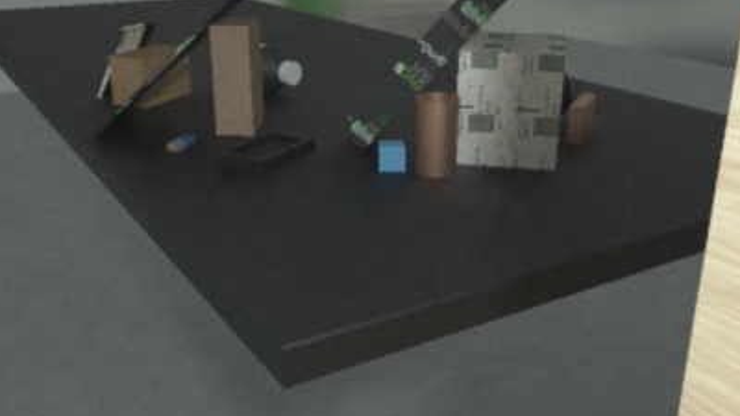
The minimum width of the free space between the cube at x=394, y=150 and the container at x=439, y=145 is 0.9 cm.
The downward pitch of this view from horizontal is 21°.
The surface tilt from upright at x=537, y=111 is 0°.
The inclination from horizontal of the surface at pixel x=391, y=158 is 88°.
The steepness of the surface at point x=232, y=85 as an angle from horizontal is 90°.
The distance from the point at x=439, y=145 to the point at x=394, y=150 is 4.4 cm.
